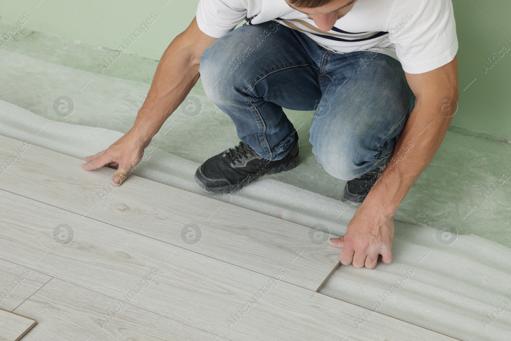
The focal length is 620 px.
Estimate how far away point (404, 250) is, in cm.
139.0
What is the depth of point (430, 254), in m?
1.389
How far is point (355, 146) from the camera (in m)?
1.287
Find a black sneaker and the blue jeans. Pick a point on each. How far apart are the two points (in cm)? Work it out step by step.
Black sneaker: at (240, 168), depth ≈ 153.9 cm
Blue jeans: at (308, 84), depth ≈ 143.1 cm
Difference in the image plane ≈ 24.9 cm
Depth difference = 153.9 - 143.1 = 10.8 cm
Total distance = √(difference in the image plane² + depth difference²) = √(24.9² + 10.8²) = 27.1 cm
